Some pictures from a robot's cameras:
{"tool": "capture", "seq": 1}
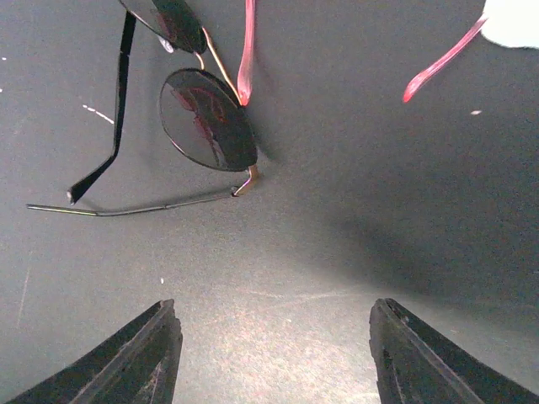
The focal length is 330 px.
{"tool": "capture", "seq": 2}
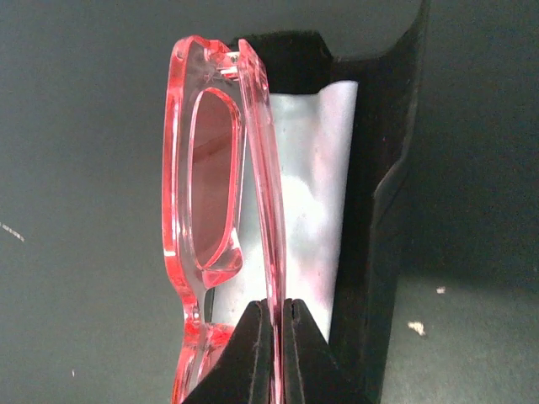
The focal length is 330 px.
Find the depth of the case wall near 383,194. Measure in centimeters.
Around 12.7 cm
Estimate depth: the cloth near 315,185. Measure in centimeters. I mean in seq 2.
Around 13.2 cm
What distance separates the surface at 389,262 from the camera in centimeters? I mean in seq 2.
Around 13.2 cm
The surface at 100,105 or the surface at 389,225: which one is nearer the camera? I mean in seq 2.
The surface at 389,225
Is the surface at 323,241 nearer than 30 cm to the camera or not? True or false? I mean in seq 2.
True
